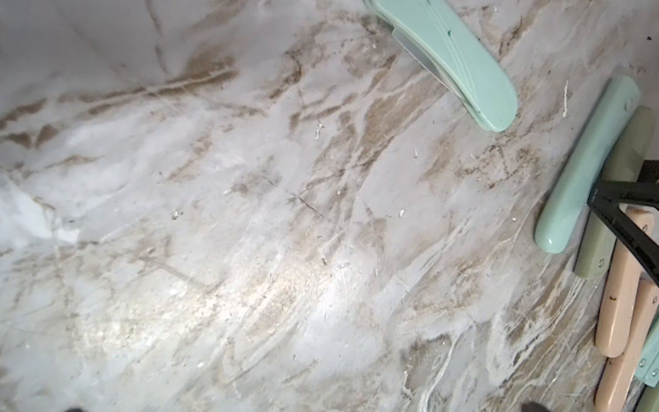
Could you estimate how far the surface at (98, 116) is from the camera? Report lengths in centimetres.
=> 13.5
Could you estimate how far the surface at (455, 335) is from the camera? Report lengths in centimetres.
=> 24.5
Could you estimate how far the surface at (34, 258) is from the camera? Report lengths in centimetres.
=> 13.8
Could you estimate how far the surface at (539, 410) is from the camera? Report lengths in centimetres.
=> 9.2
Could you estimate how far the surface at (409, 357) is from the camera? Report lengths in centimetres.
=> 23.3
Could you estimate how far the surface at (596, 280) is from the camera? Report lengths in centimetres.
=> 29.2
